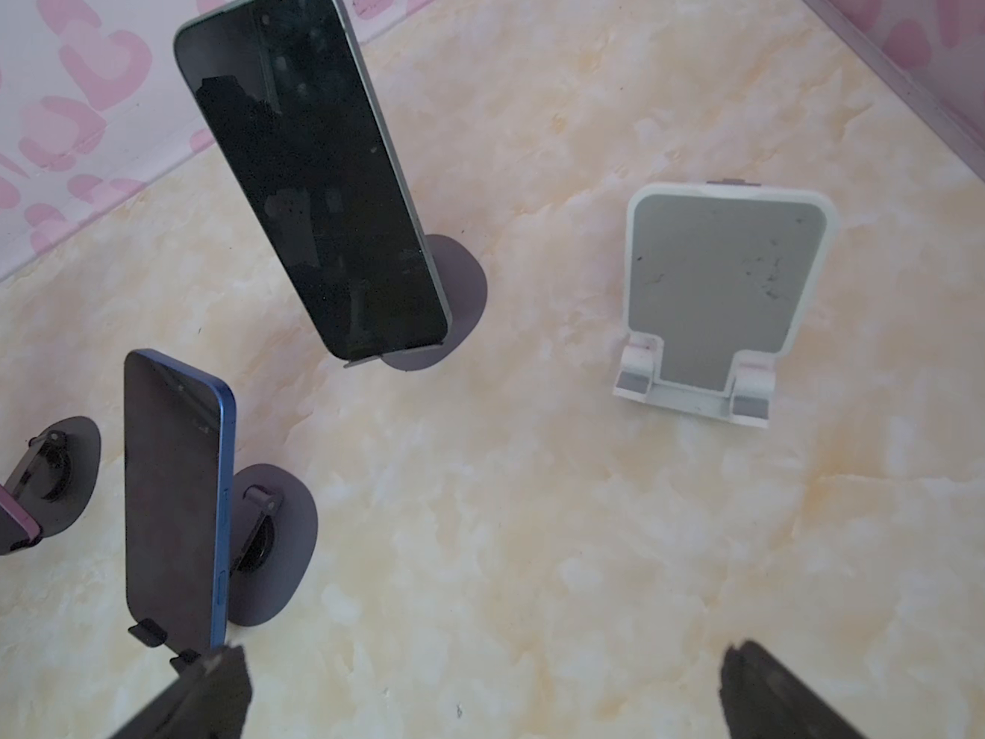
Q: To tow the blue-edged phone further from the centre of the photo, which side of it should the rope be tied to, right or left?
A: left
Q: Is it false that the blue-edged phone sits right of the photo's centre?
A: yes
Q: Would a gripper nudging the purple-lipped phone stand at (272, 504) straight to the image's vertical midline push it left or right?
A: right
